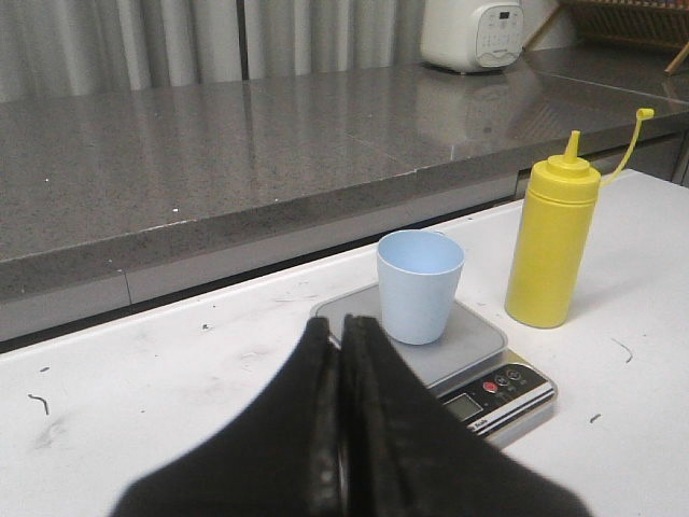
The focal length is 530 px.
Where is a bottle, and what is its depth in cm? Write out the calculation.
Position in the image: (561, 198)
Opposite edges: (528, 325), (578, 132)
Apparent size = sqrt((578 - 528)^2 + (325 - 132)^2) = 199 px
Actual size: about 20.4 cm
Distance from the camera = focal length * actual size / apparent size = 530 * 20.4 / 199 = 54.3 cm
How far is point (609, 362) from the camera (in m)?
0.515
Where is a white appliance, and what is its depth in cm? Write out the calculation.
Position in the image: (469, 37)
Opposite edges: (421, 36), (521, 36)
Apparent size = 521 - 421 = 100 px
Actual size: about 23.4 cm
Distance from the camera = focal length * actual size / apparent size = 530 * 23.4 / 100 = 124.0 cm
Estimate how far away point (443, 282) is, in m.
0.430
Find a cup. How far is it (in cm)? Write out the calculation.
Position in the image: (420, 261)
Opposite edges: (420, 231), (420, 344)
Apparent size = 344 - 231 = 113 px
Actual size: about 10.1 cm
Distance from the camera = focal length * actual size / apparent size = 530 * 10.1 / 113 = 47.4 cm
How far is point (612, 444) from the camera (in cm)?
42.7
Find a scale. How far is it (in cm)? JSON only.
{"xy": [481, 381], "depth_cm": 45.8}
